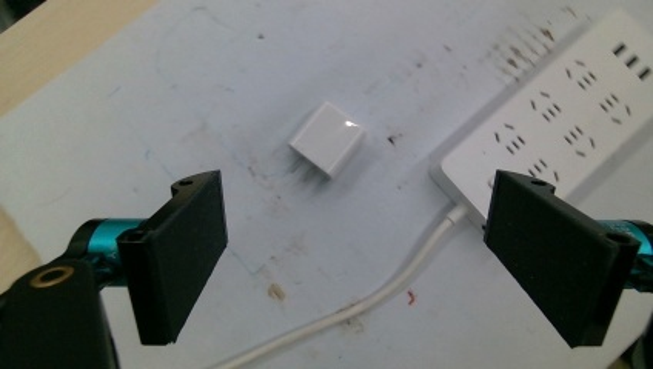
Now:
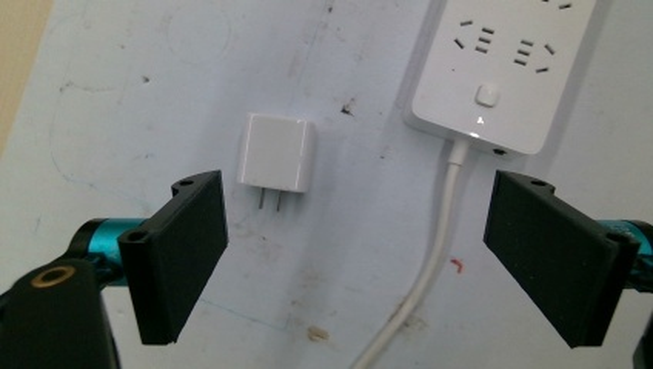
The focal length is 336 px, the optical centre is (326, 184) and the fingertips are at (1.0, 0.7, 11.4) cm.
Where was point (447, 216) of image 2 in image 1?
[424, 255]
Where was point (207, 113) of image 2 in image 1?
[291, 84]
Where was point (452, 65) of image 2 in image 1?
[485, 149]
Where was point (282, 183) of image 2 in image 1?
[320, 162]
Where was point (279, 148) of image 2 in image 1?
[333, 136]
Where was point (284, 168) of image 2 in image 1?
[328, 152]
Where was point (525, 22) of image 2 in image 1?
[549, 147]
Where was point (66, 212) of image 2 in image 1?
[142, 96]
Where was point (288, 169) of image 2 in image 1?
[331, 155]
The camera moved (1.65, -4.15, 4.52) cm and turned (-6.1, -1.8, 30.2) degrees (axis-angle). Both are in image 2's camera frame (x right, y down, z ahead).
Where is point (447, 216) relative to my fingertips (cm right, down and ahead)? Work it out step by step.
Match in image 1: (424, 255)
Lens distortion: small
Without the rotation = (424, 255) rotated by (6.1, 1.8, -30.2) degrees = (448, 159)
Shift in y = 159 - 216 = -57 px
Pixels from centre = 159 - 184 = -25 px
Depth = (focal length · move down - pixels from centre · move ahead) / shift = (336 · (-4.15) - (-25) · 4.52) / (-57) = (-1394.4 - (-113)) / (-57) = -1281.4 / (-57) = 22.5 cm
Right of the camera = (x - centre x) · depth / focal length = (447 - 326) · 22.5 / 336 = 8.1 cm
Down from the camera = (y - centre y) · depth / focal length = (216 - 184) · 22.5 / 336 = 2.1 cm
From the fingertips = (right, down, depth) - fingertips = (8.1, 2.1, 22.5) - (1.0, 0.7, 11.4) = (7.1, 1.4, 11.1) cm
Would closing now pinch that exact spot? no
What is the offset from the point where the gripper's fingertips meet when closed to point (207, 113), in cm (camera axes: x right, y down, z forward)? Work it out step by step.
Match in image 1: (291, 84)
Lens distortion: small
Without the rotation = (291, 84) rotated by (6.1, 1.8, -30.2) degrees = (244, 76)
Shift in x = 244 - 207 = 37 px
Pixels from centre = 244 - 326 = -82 px
Depth = (focal length · move right - pixels from centre · move ahead) / shift = (336 · 1.65 - (-82) · 4.52) / 37 = (554.4 - (-370.64)) / 37 = 925.04 / 37 = 25.0 cm
Right of the camera ≈ -9.0 cm
Down from the camera ≈ -5.4 cm
From the fingertips = (right, down, depth) - fingertips = (-9.0, -5.4, 25.0) - (1.0, 0.7, 11.4) = (-10.0, -6.1, 13.6) cm
Would closing now pinch that exact spot? no
